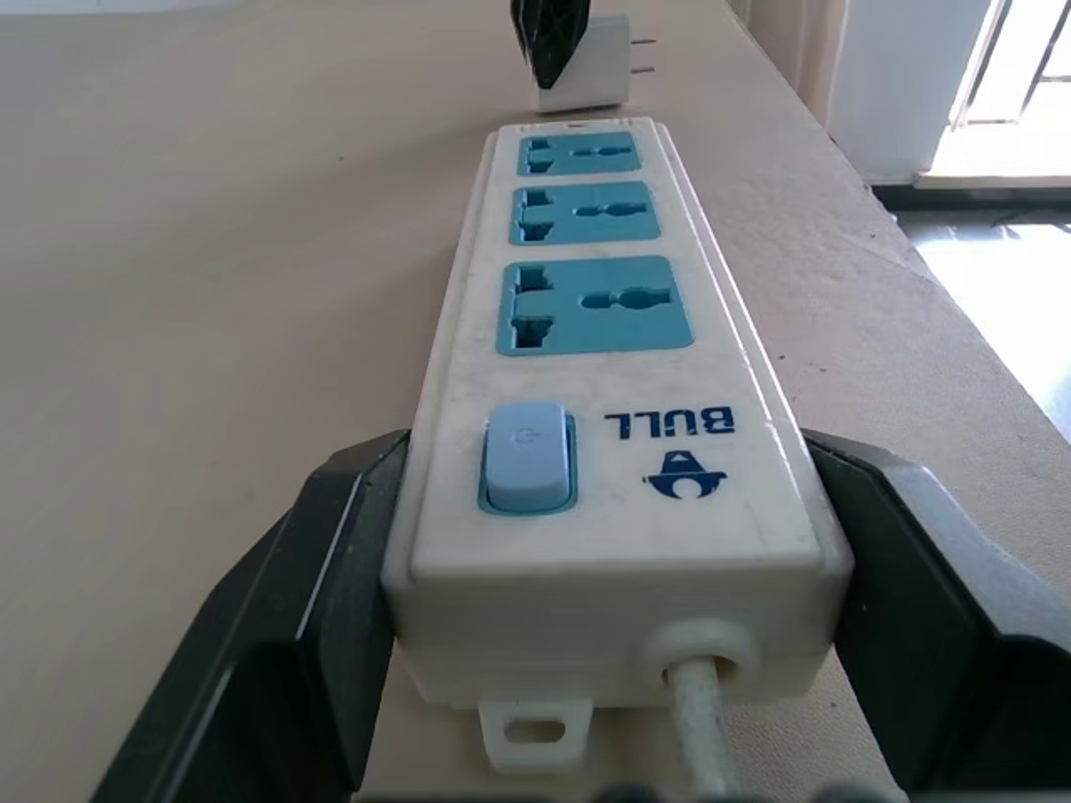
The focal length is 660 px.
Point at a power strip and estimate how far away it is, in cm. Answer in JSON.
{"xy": [614, 517], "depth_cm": 8.1}
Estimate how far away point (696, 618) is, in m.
0.079
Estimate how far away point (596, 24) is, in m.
0.294
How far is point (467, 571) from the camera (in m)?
0.077
